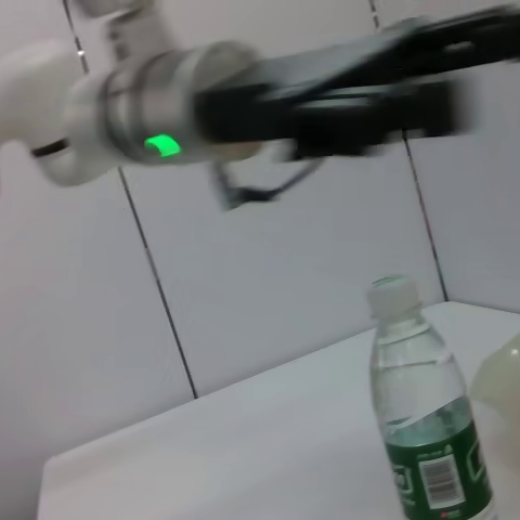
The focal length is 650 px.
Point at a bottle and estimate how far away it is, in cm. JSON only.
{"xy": [423, 408], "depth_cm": 39.7}
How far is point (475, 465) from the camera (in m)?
0.406
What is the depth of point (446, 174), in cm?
91.5
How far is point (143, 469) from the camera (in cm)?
69.9
